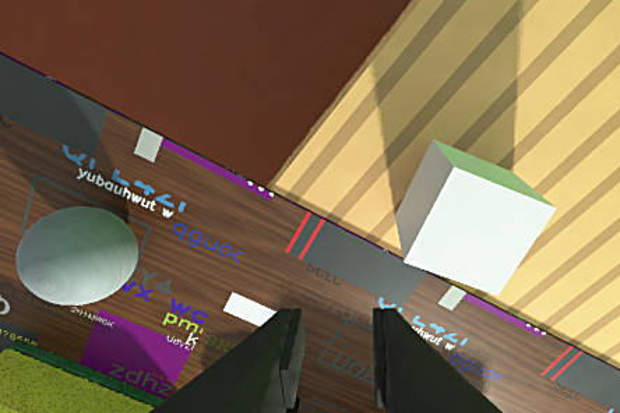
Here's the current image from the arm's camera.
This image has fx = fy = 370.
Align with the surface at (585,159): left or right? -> I'd say right.
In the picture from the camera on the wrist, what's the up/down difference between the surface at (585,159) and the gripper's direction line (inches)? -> Go 1.0 inches up.
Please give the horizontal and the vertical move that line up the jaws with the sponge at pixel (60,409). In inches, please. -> 5.9 inches to the left and 4.0 inches down to line up with the sponge at pixel (60,409).
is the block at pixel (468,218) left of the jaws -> No.
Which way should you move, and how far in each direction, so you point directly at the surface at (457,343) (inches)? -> The move is 2.4 inches to the right and 3.2 inches down.
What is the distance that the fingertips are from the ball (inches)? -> About 4.4 inches.
